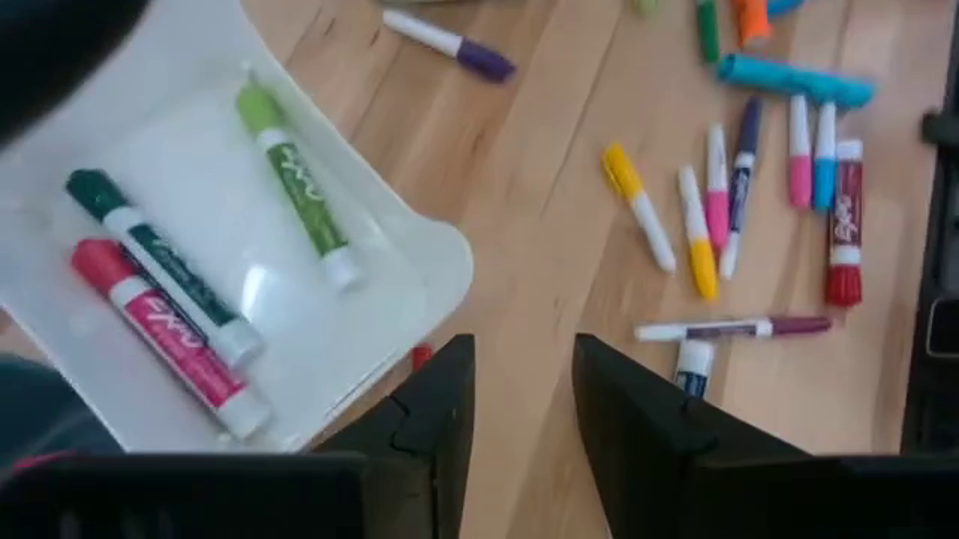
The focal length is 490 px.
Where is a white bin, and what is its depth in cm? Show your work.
Location: (179, 178)
Endpoints: (66, 103), (351, 402)
Size in pixels = √((351 − 66)² + (402 − 103)²) = 413 px
Physical size ≈ 21.3 cm
Depth = focal length × physical size ÷ size in pixels = 490 × 21.3 ÷ 413 = 25.3 cm
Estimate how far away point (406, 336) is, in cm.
26.1
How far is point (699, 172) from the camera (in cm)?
32.3
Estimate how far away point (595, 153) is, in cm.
31.0
